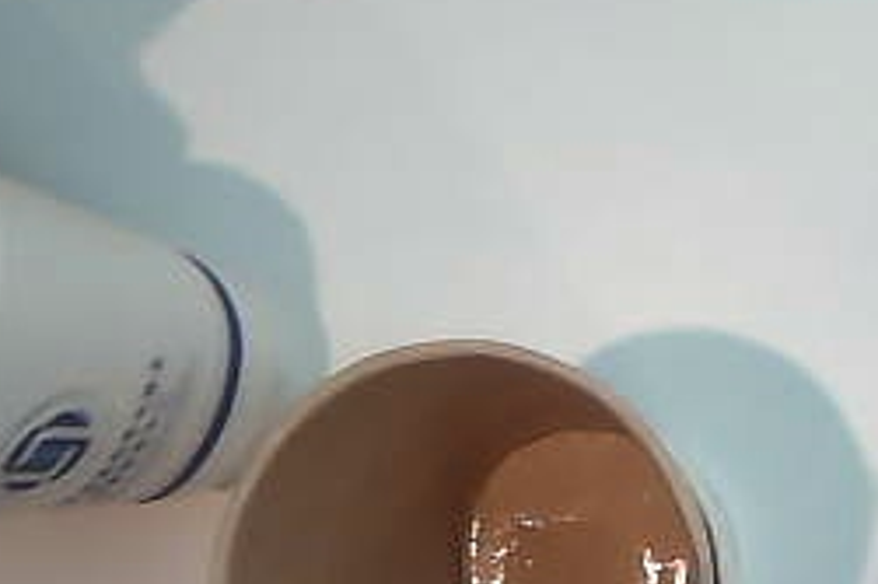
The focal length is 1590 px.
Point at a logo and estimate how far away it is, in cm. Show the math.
Pixel: (50, 449)
Edges: (6, 489), (86, 410)
Apparent size = √((86 - 6)² + (489 - 410)²) = 112 px
Actual size ≈ 1.9 cm
Depth = focal length × actual size / apparent size = 1590 × 1.9 / 112 = 27.0 cm
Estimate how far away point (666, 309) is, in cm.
34.0
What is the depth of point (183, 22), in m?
0.377
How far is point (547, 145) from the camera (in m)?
0.351
